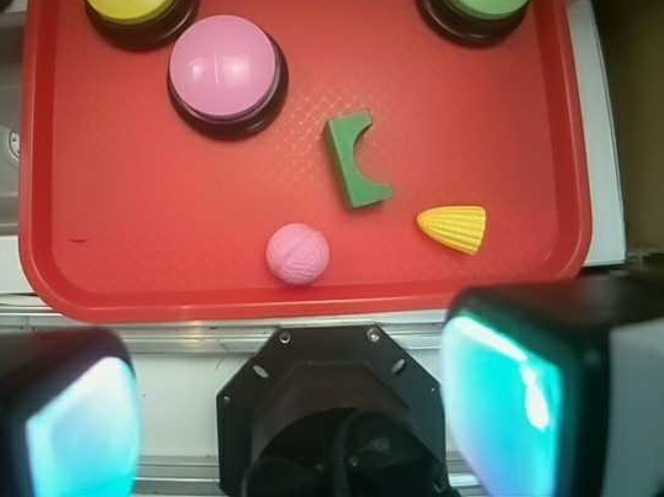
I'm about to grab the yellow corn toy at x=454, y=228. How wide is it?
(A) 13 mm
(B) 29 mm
(B) 29 mm
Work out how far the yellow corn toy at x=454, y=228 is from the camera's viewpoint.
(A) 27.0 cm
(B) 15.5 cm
(A) 27.0 cm
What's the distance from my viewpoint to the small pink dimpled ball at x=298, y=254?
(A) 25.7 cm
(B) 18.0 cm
(A) 25.7 cm
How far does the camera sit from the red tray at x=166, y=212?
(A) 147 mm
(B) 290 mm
(B) 290 mm
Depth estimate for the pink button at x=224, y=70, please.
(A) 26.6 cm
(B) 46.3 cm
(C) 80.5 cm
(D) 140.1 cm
(A) 26.6 cm
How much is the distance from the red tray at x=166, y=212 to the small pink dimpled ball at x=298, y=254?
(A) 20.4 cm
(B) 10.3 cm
(B) 10.3 cm
